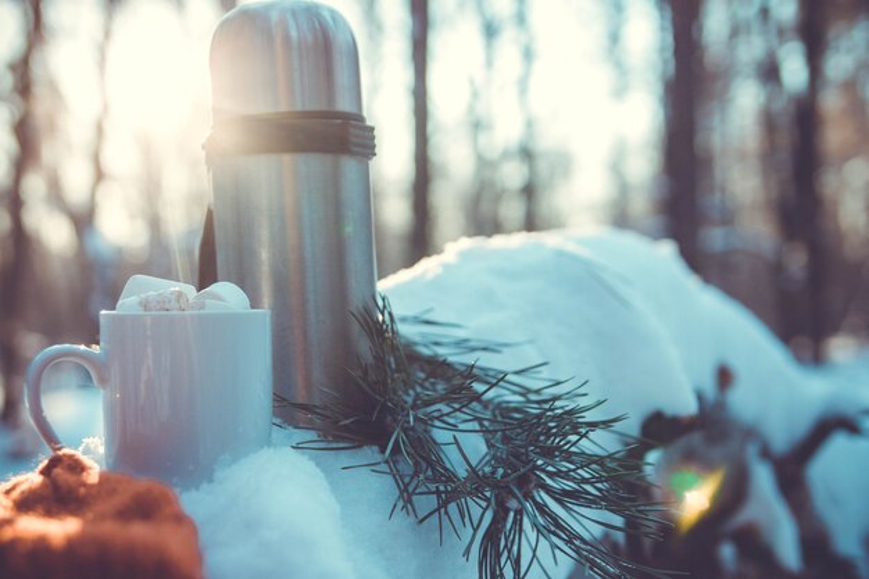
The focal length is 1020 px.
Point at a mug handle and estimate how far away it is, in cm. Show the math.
Position in the image: (40, 370)
Edges: (34, 425), (81, 346)
Size in pixels = √((81 - 34)² + (425 - 346)²) = 92 px
Real size ≈ 4.3 cm
Distance from the camera = focal length × real size / size in pixels = 1020 × 4.3 / 92 = 47.7 cm
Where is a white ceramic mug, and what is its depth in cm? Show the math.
Position in the image: (174, 390)
Edges: (27, 396), (271, 385)
Size in pixels = √((271 - 27)² + (396 - 385)²) = 244 px
Real size ≈ 11.3 cm
Distance from the camera = focal length × real size / size in pixels = 1020 × 11.3 / 244 = 47.2 cm
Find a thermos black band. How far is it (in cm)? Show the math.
Position in the image: (292, 135)
Edges: (206, 139), (374, 132)
Size in pixels = √((374 - 206)² + (139 - 132)²) = 168 px
Real size ≈ 9.1 cm
Distance from the camera = focal length × real size / size in pixels = 1020 × 9.1 / 168 = 55.2 cm
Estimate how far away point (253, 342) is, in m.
0.489
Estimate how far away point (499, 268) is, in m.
0.778
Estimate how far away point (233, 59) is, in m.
0.546
